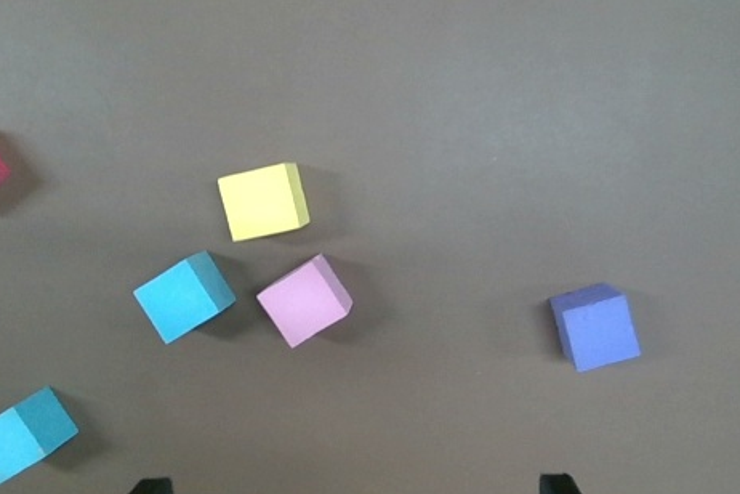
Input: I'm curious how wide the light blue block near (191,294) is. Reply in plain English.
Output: Around 7.6 cm across.
